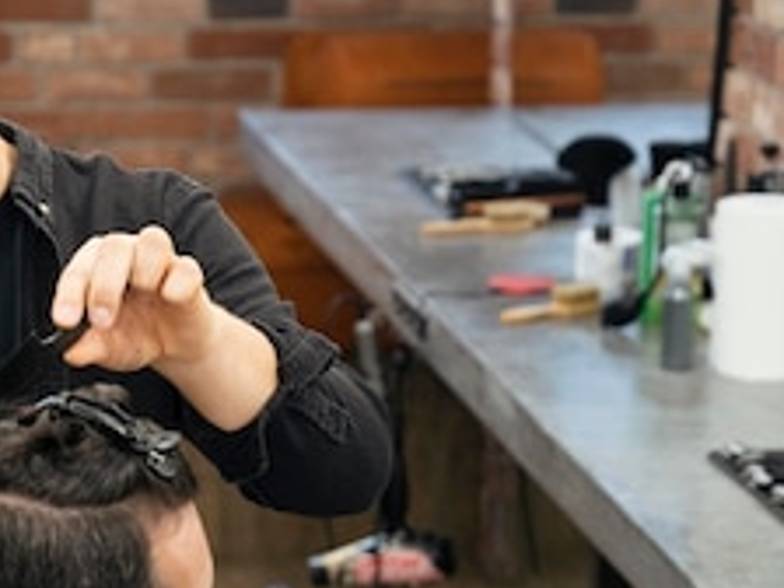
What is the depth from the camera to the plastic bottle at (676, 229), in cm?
400.8
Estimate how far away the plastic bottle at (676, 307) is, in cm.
373.6
